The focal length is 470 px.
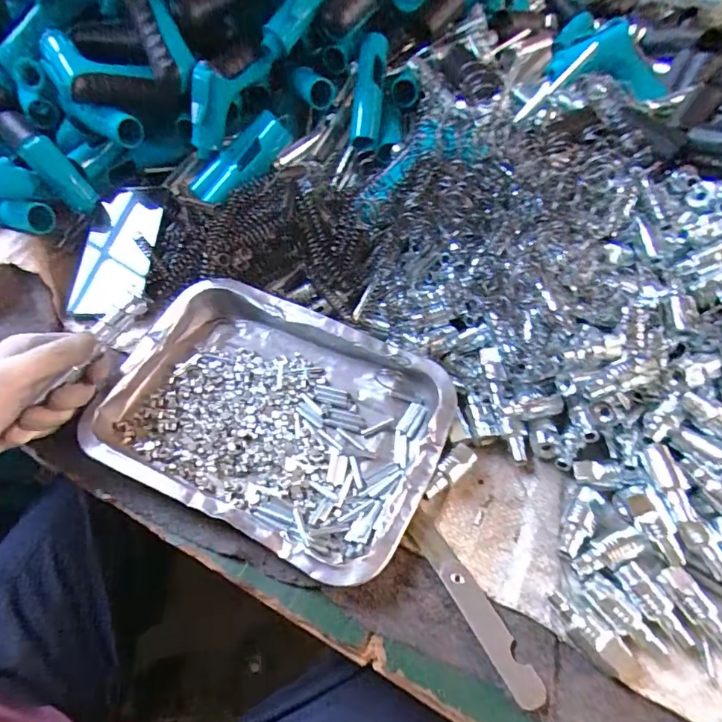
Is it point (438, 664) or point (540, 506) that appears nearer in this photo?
point (438, 664)

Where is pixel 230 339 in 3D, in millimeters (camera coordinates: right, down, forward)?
(-117, -19, 426)

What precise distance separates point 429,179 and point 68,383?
0.333 meters

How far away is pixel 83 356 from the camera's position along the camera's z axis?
1.149 feet

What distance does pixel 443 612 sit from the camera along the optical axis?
0.309 metres

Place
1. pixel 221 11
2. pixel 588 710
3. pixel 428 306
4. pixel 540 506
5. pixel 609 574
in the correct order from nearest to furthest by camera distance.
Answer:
pixel 588 710 < pixel 609 574 < pixel 540 506 < pixel 428 306 < pixel 221 11

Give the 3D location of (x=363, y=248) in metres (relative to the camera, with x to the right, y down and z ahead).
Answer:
(0.002, -0.103, 0.430)

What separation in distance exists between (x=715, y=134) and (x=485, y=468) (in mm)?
328

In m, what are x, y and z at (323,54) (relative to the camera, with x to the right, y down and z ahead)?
(-0.042, -0.338, 0.520)

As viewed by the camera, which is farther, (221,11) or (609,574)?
(221,11)

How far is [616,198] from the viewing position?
0.400 metres

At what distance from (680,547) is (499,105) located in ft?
1.386

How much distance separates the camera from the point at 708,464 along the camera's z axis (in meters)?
0.321

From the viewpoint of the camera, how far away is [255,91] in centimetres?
51.1

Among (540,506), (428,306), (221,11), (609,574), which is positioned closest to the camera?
(609,574)

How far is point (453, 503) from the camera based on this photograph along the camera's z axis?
0.353 meters

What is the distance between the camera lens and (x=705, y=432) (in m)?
0.328

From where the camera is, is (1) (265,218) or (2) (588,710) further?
(1) (265,218)

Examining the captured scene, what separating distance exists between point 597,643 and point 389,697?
0.165 metres

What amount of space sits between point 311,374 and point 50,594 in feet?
1.240

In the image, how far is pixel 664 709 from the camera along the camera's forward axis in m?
0.277

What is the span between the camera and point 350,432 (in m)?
0.383

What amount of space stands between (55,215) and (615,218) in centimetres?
54.2
